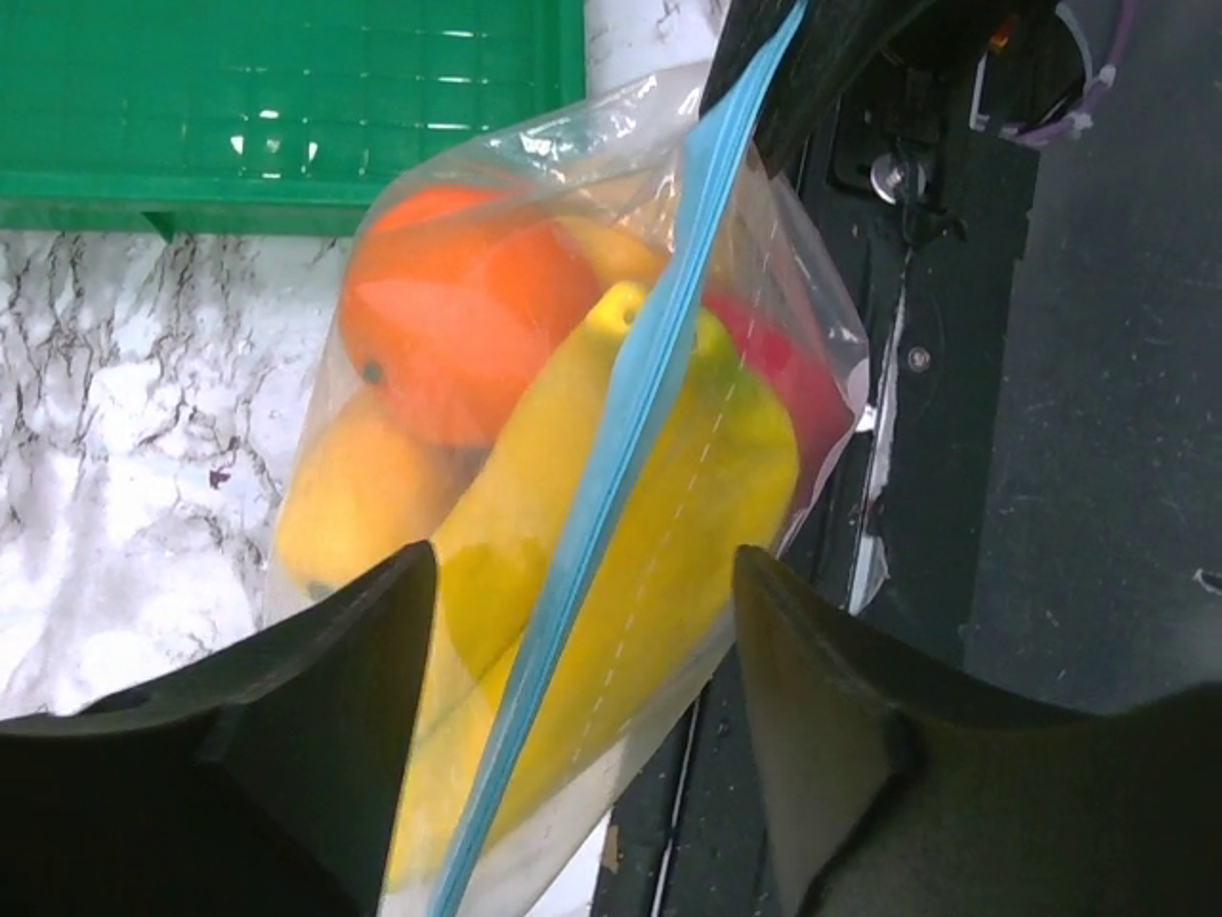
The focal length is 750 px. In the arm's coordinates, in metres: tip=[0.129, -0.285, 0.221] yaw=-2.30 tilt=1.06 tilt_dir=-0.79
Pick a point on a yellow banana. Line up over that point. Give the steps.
Yellow banana: pixel (715, 488)
Going straight down, the gripper lands at: (583, 562)
Error right in the image: about 0.029 m
Error up in the image: about 0.016 m
Image right, in the arm's axes = (cos(yaw), sin(yaw)) = (cos(-2.30), sin(-2.30)) = (-0.666, -0.746)
Image up, in the arm's axes = (-sin(yaw), cos(yaw)) = (0.746, -0.666)
Move = error right * image right + error up * image up = 0.029 * (-0.666, -0.746) + 0.016 * (0.746, -0.666) = (-0.007, -0.032) m
Target = tip + move = (0.129, -0.285) + (-0.007, -0.032) = (0.122, -0.317) m
Length of the move = sqrt((-0.007)^2 + (-0.032)^2) = 0.033 m
Lined up to begin with (within 0.02 m)? 0.033 >= 0.02, so no
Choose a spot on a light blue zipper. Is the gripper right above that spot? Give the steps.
Light blue zipper: pixel (652, 362)
Going straight down, the gripper lands at: (583, 562)
Error right in the image: about 0.009 m
Error up in the image: about 0.029 m
Image right, in the arm's axes = (cos(yaw), sin(yaw)) = (cos(-2.30), sin(-2.30)) = (-0.666, -0.746)
Image up, in the arm's axes = (-sin(yaw), cos(yaw)) = (0.746, -0.666)
Move = error right * image right + error up * image up = 0.009 * (-0.666, -0.746) + 0.029 * (0.746, -0.666) = (0.016, -0.026) m
Target = tip + move = (0.129, -0.285) + (0.016, -0.026) = (0.145, -0.311) m
Length of the move = sqrt(0.016^2 + (-0.026)^2) = 0.031 m
Lined up (within 0.02 m)? 0.031 >= 0.02, so no
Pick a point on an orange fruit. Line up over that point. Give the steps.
Orange fruit: pixel (455, 306)
Going straight down, the gripper lands at: (583, 562)
Error right in the image: about -0.030 m
Error up in the image: about 0.065 m
Image right, in the arm's axes = (cos(yaw), sin(yaw)) = (cos(-2.30), sin(-2.30)) = (-0.666, -0.746)
Image up, in the arm's axes = (-sin(yaw), cos(yaw)) = (0.746, -0.666)
Move = error right * image right + error up * image up = -0.030 * (-0.666, -0.746) + 0.065 * (0.746, -0.666) = (0.068, -0.021) m
Target = tip + move = (0.129, -0.285) + (0.068, -0.021) = (0.197, -0.306) m
Length of the move = sqrt(0.068^2 + (-0.021)^2) = 0.071 m
Lined up to begin with (within 0.02 m)? 0.071 >= 0.02, so no
